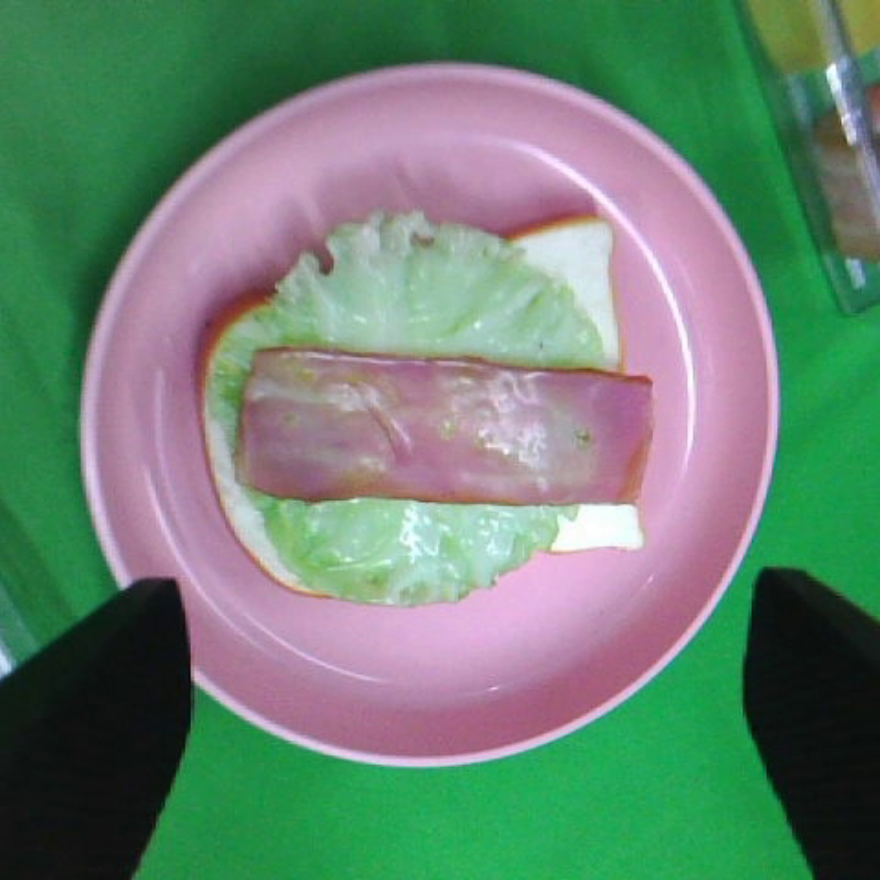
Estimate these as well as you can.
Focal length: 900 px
**Question:** Measure the width of the reddish bacon strip seen at [336, 426] from the image. In centimeters, please. Just the number.
**Answer:** 4.3

**Question:** I need the length of the reddish bacon strip seen at [336, 426]. In centimeters, please. Just the number.
**Answer:** 12.4

**Question:** The reddish bacon strip seen at [336, 426] or the pink plate seen at [483, 677], farther from camera?
**Answer:** pink plate

